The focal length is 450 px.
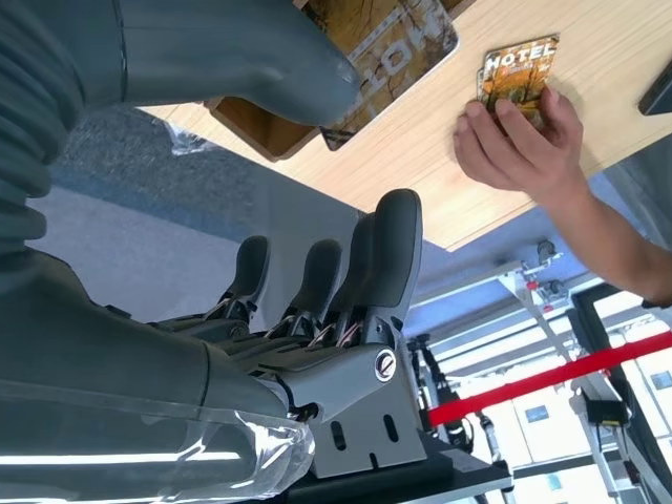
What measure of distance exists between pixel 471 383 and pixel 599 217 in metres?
3.120

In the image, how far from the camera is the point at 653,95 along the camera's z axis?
379 mm

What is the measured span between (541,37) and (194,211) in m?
1.514

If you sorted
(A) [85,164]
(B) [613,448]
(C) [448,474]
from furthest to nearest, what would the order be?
1. (B) [613,448]
2. (A) [85,164]
3. (C) [448,474]

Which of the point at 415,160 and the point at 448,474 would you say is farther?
the point at 448,474

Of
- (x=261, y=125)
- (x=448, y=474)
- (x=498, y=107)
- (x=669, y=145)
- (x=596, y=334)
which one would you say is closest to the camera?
(x=261, y=125)

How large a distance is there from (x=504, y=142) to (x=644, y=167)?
0.359 metres

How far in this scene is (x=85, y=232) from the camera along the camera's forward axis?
60.37 inches

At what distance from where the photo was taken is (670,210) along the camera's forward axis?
0.553 metres

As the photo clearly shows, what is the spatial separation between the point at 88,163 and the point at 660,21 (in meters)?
1.439

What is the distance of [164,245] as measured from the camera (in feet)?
5.648

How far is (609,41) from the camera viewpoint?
0.331 metres

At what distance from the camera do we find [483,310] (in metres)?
2.956

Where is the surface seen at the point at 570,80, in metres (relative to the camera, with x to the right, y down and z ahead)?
(0.189, -0.139, 0.358)

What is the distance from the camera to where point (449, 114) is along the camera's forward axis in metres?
0.368

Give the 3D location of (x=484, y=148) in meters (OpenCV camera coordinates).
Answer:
(0.121, -0.084, 0.365)

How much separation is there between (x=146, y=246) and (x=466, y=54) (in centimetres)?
158.4

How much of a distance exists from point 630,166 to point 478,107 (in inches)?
14.95

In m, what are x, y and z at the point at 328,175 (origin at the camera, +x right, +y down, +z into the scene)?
(-0.007, -0.068, 0.409)

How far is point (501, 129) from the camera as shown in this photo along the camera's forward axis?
0.361 meters

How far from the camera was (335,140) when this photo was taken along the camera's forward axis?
15.5cm

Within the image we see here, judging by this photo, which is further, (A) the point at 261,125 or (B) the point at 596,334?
(B) the point at 596,334

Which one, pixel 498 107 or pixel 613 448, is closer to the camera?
pixel 498 107
